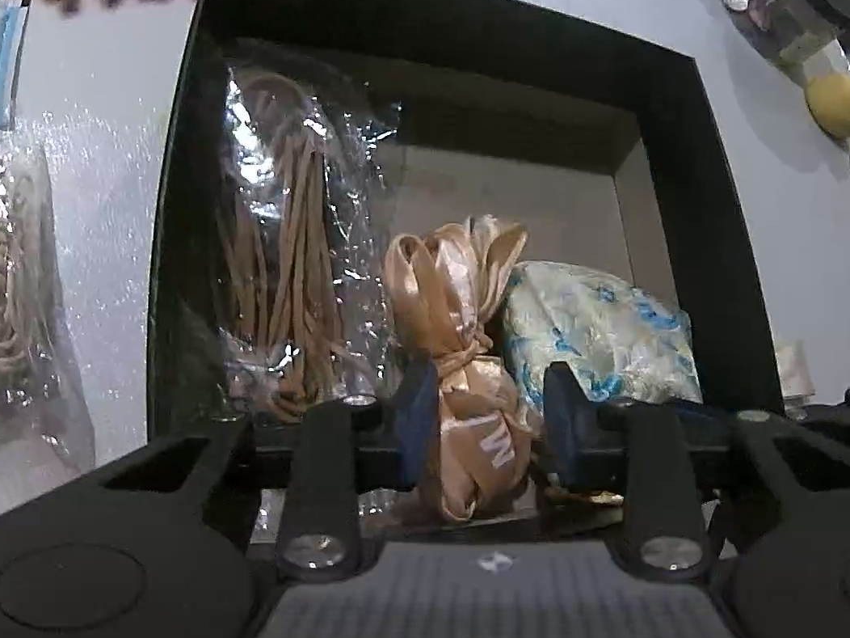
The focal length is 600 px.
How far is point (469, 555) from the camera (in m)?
0.061
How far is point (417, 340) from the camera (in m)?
0.174
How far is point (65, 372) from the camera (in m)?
0.152
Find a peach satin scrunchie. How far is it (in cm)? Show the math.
Location: (447, 281)
Endpoints: (454, 224), (461, 520)
Span in pixels = √((461 - 454)² + (520 - 224)²) = 296 px
Real span ≈ 9.2 cm
Distance = focal length × real span / span in pixels = 600 × 9.2 / 296 = 18.6 cm
